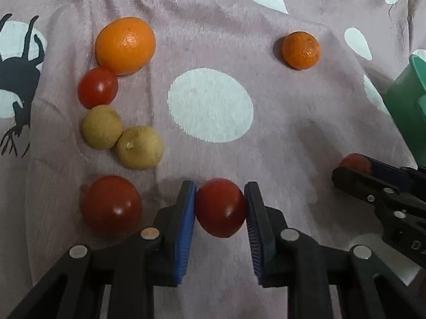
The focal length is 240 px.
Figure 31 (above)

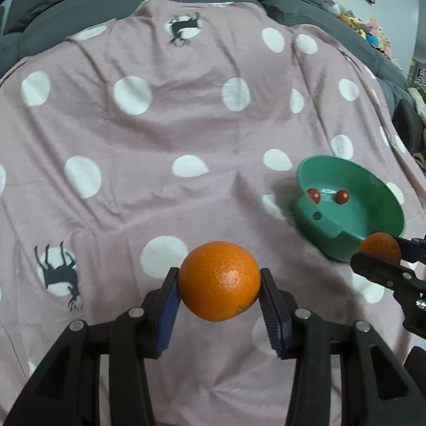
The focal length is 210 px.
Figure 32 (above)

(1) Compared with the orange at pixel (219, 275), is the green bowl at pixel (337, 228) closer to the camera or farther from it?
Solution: Farther
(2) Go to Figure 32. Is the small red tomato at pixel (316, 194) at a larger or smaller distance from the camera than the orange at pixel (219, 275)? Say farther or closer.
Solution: Farther
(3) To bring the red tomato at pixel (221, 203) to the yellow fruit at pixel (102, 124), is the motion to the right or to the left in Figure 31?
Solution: Left
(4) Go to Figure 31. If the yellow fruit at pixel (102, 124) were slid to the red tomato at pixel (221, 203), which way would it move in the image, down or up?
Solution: Down
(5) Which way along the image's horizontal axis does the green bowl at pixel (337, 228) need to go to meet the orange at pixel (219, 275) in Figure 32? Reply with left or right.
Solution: Left
